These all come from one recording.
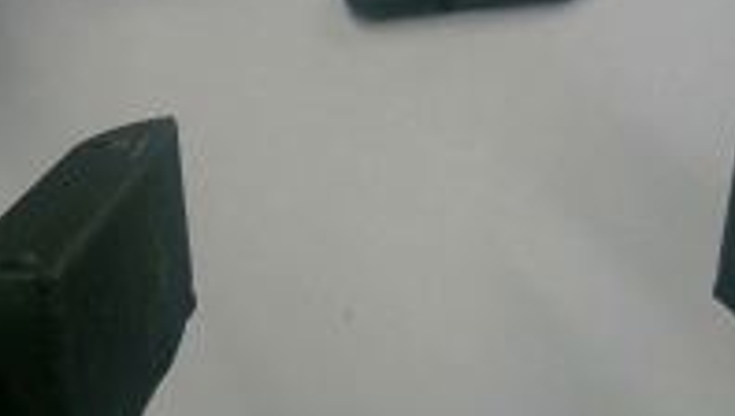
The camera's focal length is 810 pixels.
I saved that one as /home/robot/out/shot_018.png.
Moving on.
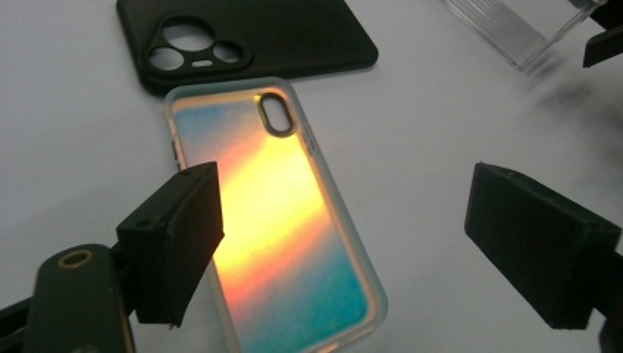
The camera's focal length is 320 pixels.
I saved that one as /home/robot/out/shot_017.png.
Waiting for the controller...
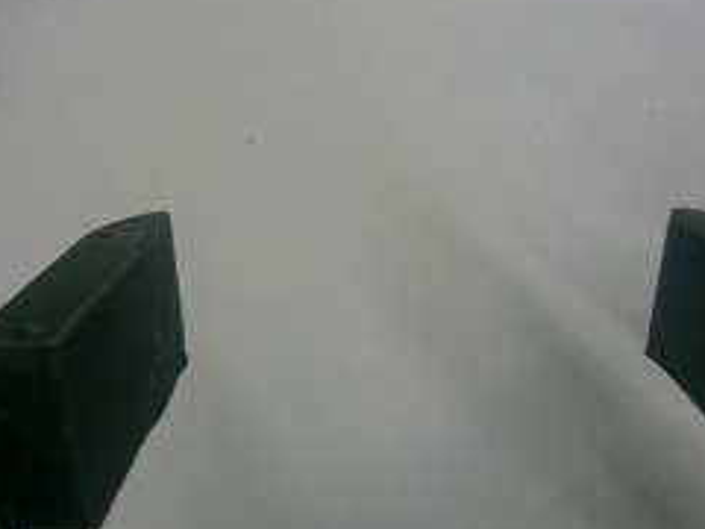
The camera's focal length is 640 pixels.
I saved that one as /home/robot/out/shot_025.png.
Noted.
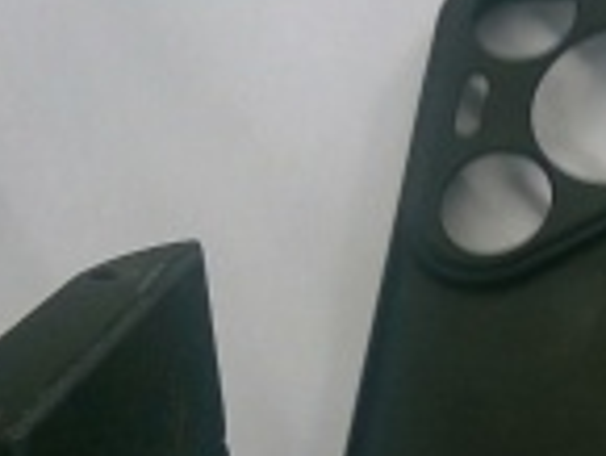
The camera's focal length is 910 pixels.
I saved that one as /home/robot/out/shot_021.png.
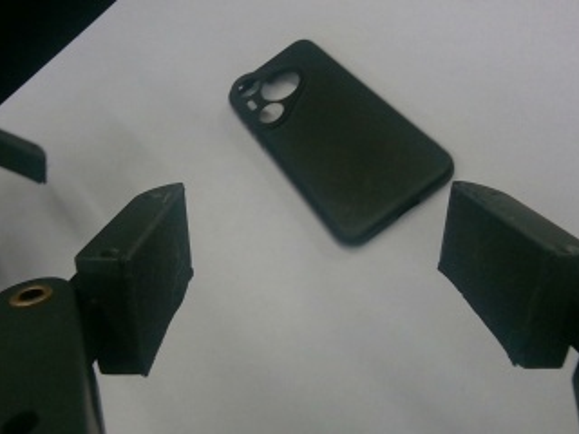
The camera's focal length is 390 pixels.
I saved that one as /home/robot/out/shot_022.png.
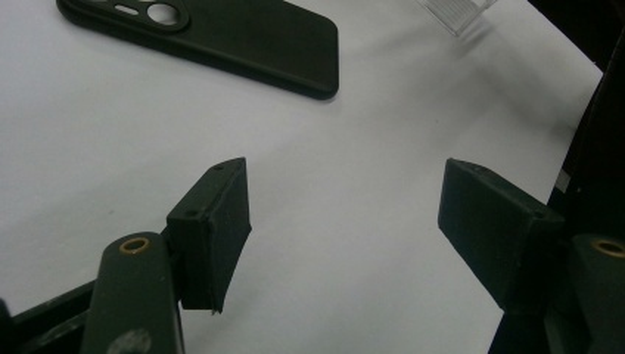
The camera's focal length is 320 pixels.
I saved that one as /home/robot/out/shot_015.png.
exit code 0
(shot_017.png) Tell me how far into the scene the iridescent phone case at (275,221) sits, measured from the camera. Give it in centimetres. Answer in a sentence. It's about 16.2cm away.
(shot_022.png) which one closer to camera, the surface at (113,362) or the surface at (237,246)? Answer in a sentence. The closer one is the surface at (113,362).
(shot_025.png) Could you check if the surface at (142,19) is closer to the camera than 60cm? Yes
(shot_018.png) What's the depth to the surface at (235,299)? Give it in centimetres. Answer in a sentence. It's roughly 22.2cm from the lens.
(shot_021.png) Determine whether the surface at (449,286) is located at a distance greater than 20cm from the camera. No
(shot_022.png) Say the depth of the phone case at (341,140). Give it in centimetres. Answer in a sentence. It's about 24.0cm away.
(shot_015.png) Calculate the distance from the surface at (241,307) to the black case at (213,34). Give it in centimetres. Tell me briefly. Somewhere around 15.6cm.
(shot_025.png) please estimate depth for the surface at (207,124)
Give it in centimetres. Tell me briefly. About 20.4cm.
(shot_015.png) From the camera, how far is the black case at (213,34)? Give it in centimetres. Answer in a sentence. It's about 19.3cm away.
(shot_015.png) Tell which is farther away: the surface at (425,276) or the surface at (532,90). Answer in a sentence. The surface at (532,90) is the more distant one.
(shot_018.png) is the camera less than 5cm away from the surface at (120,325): No
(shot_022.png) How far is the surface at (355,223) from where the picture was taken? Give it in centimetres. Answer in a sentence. It's roughly 21.2cm from the lens.
